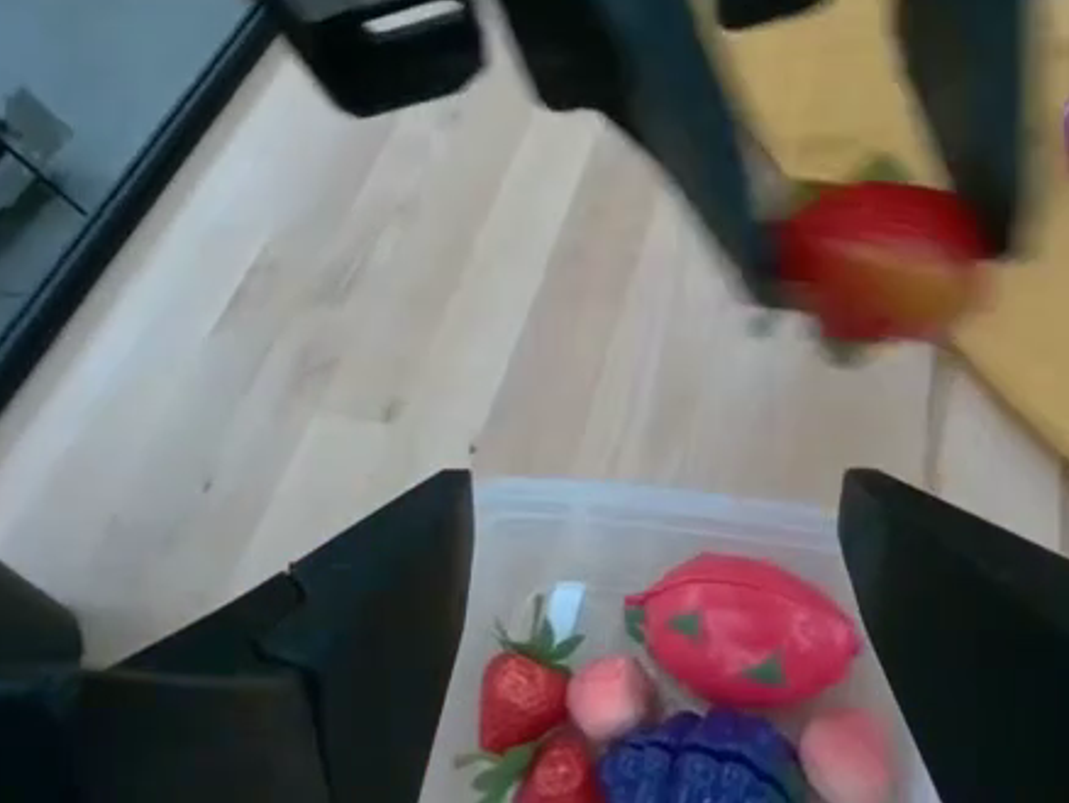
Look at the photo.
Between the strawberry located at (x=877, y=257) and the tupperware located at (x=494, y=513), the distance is twenty-two centimetres.
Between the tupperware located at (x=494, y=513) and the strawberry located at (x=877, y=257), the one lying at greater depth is the tupperware.
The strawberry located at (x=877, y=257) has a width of two centimetres.
